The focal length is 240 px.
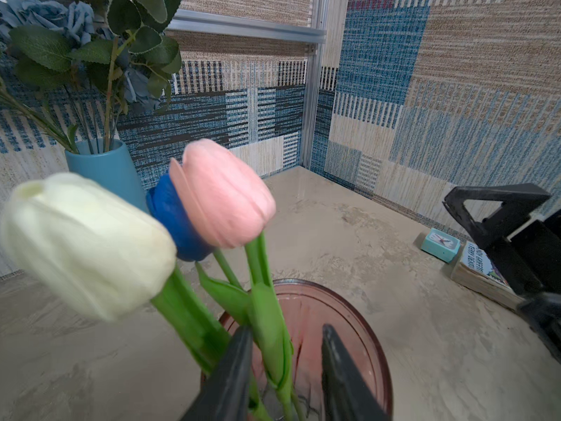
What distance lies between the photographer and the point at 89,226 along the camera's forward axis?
2.47 inches

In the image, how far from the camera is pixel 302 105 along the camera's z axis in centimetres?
79.3

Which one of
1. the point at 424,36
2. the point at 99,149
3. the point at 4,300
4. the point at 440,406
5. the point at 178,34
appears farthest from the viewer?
the point at 424,36

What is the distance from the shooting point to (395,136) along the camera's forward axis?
25.21 inches

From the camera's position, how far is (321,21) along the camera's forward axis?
65.9 cm

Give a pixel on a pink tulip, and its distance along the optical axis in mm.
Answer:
[223,193], 90 mm

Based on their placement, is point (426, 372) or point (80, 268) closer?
point (80, 268)

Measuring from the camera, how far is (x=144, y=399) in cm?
29.5

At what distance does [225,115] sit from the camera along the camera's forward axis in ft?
2.034

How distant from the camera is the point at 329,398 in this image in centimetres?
7.9

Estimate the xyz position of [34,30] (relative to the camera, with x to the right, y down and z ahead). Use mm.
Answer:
(-259, -177, 246)

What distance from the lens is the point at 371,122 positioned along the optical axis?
26.63 inches

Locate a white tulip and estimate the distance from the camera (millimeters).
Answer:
(84, 244), 62 millimeters

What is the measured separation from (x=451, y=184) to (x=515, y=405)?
0.424 metres

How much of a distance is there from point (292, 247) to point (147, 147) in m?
0.378

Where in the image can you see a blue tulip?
(176,221)

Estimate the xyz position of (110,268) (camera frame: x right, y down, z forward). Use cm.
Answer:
(-4.7, 1.5, 6.6)

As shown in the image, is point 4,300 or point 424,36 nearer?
point 4,300

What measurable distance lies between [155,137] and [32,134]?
192 millimetres

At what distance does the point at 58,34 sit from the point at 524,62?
0.723 metres
